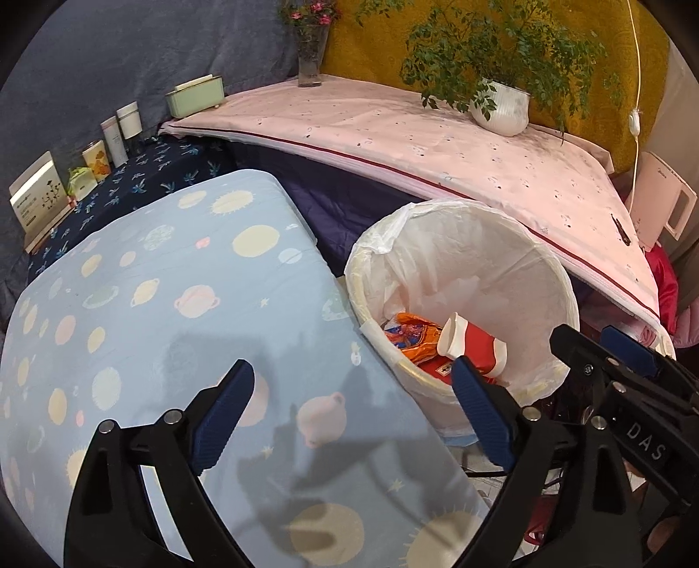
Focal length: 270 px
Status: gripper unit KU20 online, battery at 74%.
Prompt: What's the camera depth reading for the blue planet-print bedding seen at x=144, y=332? No need to be exact. Don't use digits.
Response: Two hundred six millimetres

Prompt: Need depth of the spot at x=501, y=126 from the camera. No need to be exact. Don't use digits.
Response: Four hundred ninety-nine millimetres

Prompt: From this vantage point, how far off is the spot at x=526, y=230? No need to be exact. Don't use digits.
Response: Two hundred seventy-nine millimetres

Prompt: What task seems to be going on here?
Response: Clearing rubbish into a bin

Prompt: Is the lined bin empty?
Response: No, there are some wrappers and a red and white item inside it.

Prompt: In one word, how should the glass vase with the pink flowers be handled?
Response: Gently

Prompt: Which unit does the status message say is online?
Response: Gripper unit KU20

